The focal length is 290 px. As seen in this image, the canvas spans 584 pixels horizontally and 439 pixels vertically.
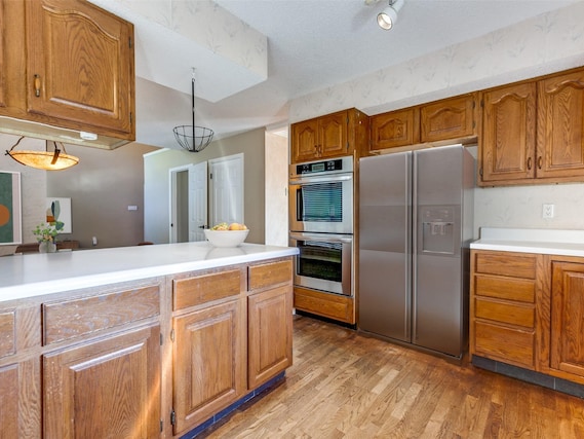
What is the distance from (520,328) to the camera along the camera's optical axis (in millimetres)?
2098

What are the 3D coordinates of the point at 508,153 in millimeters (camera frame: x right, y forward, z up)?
(1717, 2377, 523)

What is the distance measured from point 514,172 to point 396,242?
1.04 m

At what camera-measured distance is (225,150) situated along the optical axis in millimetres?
5179

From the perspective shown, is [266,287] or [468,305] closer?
[266,287]

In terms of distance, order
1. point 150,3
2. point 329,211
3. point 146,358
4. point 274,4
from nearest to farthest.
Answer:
1. point 146,358
2. point 150,3
3. point 274,4
4. point 329,211

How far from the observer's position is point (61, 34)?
1.36 meters

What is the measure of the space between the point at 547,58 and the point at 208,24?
2358 millimetres

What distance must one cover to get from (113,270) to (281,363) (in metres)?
1.30

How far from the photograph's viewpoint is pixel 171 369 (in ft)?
4.35

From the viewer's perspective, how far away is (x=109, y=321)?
1.10 meters

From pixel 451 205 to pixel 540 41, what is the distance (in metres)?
1.27

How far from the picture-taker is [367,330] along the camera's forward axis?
112 inches

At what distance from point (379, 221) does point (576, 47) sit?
175cm

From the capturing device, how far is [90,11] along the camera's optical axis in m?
1.46

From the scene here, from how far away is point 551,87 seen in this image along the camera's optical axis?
2204 mm

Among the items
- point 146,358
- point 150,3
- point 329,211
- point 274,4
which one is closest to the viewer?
point 146,358

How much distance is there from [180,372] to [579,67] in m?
3.21

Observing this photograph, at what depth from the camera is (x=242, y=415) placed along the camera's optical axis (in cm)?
167

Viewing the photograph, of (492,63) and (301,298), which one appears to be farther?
(301,298)

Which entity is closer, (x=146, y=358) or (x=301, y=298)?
(x=146, y=358)

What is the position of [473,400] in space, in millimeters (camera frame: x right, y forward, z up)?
(1143, 1876, -1141)

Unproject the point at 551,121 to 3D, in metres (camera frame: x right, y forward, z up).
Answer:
(1.90, 2.21, 0.72)
